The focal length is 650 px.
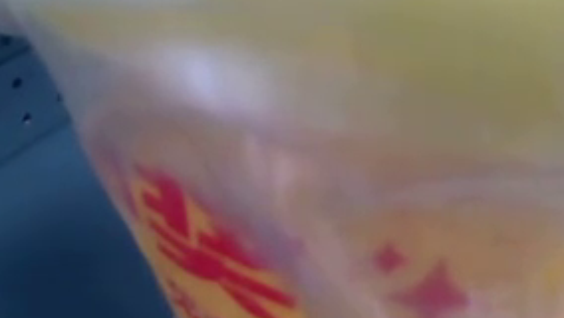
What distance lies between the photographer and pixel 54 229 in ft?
1.104

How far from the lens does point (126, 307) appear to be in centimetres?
30.1

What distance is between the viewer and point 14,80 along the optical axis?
35.9 cm

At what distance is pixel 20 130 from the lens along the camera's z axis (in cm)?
37.2

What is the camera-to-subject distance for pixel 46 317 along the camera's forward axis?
29.6 centimetres

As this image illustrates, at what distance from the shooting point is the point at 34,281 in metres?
0.312

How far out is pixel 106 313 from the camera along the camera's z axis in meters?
0.299

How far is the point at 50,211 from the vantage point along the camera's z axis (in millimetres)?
346

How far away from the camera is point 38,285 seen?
310mm
